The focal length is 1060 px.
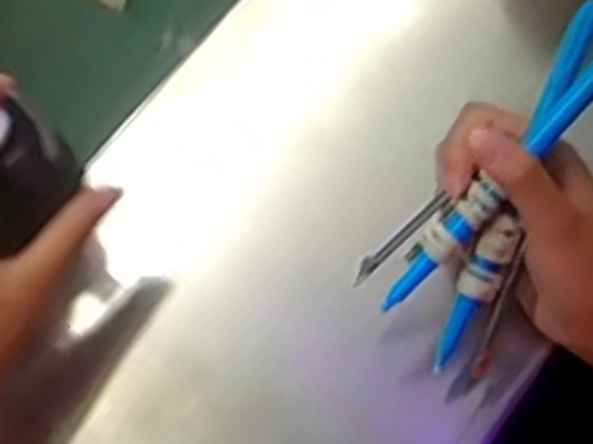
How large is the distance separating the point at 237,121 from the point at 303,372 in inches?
5.98

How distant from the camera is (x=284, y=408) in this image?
485 millimetres

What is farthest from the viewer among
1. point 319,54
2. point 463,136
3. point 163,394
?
point 319,54

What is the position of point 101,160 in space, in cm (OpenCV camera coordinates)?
(-10.8, -3.4, 58.9)

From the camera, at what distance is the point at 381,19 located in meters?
0.573

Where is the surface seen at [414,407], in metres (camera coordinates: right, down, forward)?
(0.055, 0.086, 0.498)

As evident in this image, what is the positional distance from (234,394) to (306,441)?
0.039m

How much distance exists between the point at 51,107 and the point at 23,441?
19.5 cm

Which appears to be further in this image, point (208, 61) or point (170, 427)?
point (208, 61)

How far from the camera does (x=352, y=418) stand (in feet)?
1.598

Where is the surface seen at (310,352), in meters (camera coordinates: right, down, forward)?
(0.007, 0.061, 0.502)

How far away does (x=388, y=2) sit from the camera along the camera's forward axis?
22.59 inches

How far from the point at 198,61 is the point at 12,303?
20.0 cm

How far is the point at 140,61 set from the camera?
586 mm

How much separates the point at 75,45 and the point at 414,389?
271 mm

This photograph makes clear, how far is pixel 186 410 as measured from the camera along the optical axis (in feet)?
1.575

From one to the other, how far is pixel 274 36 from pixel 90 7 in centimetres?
10.8

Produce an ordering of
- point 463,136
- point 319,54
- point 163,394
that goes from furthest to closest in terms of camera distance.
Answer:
point 319,54 → point 163,394 → point 463,136

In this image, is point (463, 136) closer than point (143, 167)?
Yes

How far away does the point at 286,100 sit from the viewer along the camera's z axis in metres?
0.569

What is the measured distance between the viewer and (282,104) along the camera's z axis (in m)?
0.569

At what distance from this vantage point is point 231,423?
0.479 meters
